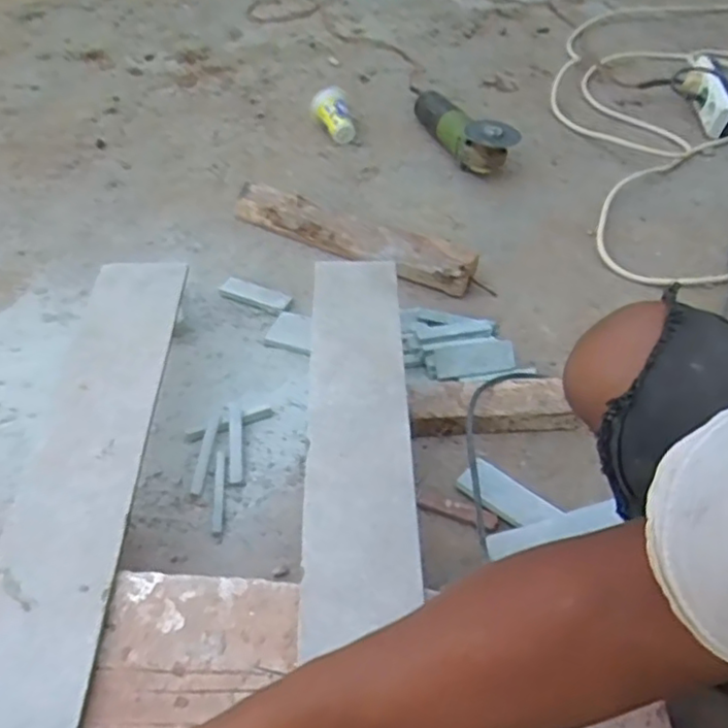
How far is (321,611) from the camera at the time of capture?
1.725ft

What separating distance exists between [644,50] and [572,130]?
303 millimetres

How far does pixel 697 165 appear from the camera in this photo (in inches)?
43.23

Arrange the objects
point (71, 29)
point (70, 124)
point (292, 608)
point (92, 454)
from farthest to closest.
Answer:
point (71, 29) > point (70, 124) > point (92, 454) > point (292, 608)

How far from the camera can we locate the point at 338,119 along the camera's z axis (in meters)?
1.183

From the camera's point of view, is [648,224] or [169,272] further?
[648,224]

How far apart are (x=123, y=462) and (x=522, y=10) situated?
4.700 ft

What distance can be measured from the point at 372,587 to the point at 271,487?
22.3 centimetres

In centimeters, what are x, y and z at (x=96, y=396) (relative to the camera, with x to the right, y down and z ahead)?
(-26.8, 3.2, 66.6)

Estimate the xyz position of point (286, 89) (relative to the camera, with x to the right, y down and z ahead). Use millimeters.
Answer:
(-157, -555, 1346)

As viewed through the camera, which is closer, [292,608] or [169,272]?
[292,608]

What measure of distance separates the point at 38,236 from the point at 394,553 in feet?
2.631

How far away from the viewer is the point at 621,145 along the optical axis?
3.739 ft

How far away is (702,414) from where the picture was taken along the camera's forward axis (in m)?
0.417

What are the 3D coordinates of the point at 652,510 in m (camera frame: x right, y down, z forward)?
(0.128, 0.065, 0.297)

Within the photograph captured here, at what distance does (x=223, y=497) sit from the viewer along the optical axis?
2.347 feet

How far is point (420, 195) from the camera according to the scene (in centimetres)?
108.2

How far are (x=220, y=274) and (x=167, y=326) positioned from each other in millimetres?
240

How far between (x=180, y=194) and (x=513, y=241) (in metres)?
0.555

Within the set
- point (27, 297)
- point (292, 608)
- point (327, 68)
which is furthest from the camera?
point (327, 68)

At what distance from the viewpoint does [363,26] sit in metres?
1.567

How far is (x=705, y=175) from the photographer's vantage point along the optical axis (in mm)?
1080

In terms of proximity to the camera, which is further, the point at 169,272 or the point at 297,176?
the point at 297,176
